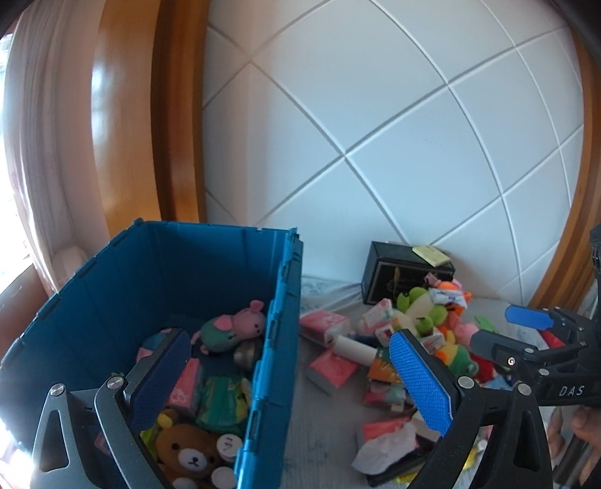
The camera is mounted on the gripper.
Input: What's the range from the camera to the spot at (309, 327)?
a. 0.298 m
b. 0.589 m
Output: b
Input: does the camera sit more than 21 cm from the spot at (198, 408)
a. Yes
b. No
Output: a
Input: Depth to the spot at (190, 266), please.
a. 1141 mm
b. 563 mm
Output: b
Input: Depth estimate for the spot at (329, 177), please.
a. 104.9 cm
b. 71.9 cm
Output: b
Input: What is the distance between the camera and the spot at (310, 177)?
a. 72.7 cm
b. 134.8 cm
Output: a
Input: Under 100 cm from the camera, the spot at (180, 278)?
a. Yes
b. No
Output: a
